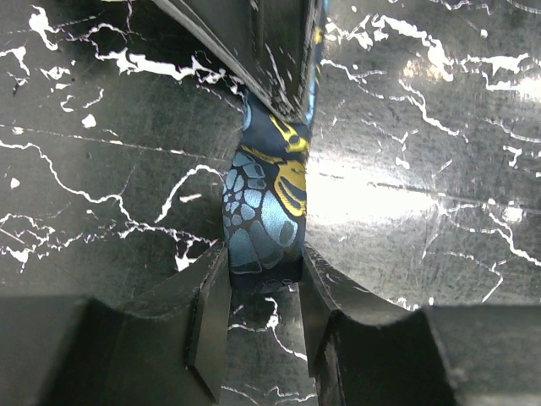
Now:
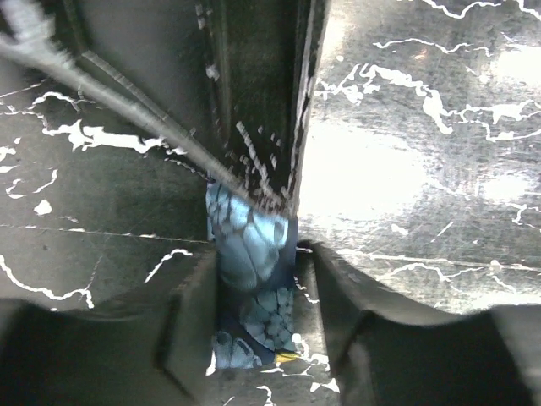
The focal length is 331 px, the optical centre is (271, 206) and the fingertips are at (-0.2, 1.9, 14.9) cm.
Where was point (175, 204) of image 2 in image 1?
[203, 125]
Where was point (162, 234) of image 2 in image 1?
[189, 151]
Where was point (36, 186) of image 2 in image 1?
[85, 102]
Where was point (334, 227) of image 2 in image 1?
[342, 157]
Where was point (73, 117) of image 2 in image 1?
[121, 45]
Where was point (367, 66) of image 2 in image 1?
[377, 16]
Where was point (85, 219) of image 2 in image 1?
[124, 133]
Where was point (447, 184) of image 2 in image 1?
[448, 126]
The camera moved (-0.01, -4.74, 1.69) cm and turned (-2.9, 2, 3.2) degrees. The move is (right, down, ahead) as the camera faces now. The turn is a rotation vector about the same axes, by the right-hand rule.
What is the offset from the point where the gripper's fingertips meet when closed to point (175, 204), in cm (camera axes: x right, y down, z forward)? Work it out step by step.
Same point in image 1: (203, 125)
Lens distortion: small
Without the rotation = (203, 125) rotated by (2.9, -2, -3.2) degrees = (185, 111)
Shift in y = 111 - 204 = -93 px
Pixels from centre = 111 - 206 = -95 px
Depth = (focal length × move down - pixels from centre × move ahead) / shift = (331 × (-4.74) - (-95) × 1.69) / (-93) = (-1568.94 - (-160.55)) / (-93) = -1408.39 / (-93) = 15.1 cm
Right of the camera = (x - centre x) × depth / focal length = (175 - 271) × 15.1 / 331 = -4.4 cm
Down from the camera = (y - centre y) × depth / focal length = (204 - 206) × 15.1 / 331 = -0.1 cm
Offset = (right, down, depth) - fingertips = (-4.4, -0.1, 15.1) - (-0.2, 1.9, 14.9) = (-4.2, -2.0, 0.2) cm
If I closed now, would that point be between the fingertips? no
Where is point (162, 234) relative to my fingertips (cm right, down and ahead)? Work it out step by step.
Same point in image 1: (189, 151)
Lens distortion: small
Without the rotation = (189, 151) rotated by (2.9, -2, -3.2) degrees = (172, 138)
Shift in y = 138 - 234 = -96 px
Pixels from centre = 138 - 206 = -68 px
Depth = (focal length × move down - pixels from centre × move ahead) / shift = (331 × (-4.74) - (-68) × 1.69) / (-96) = (-1568.94 - (-114.92)) / (-96) = -1454.02 / (-96) = 15.1 cm
Right of the camera = (x - centre x) × depth / focal length = (162 - 271) × 15.1 / 331 = -5.0 cm
Down from the camera = (y - centre y) × depth / focal length = (234 - 206) × 15.1 / 331 = 1.3 cm
Offset = (right, down, depth) - fingertips = (-5.0, 1.3, 15.1) - (-0.2, 1.9, 14.9) = (-4.8, -0.6, 0.2) cm
If I closed now, would that point be between the fingertips? maybe
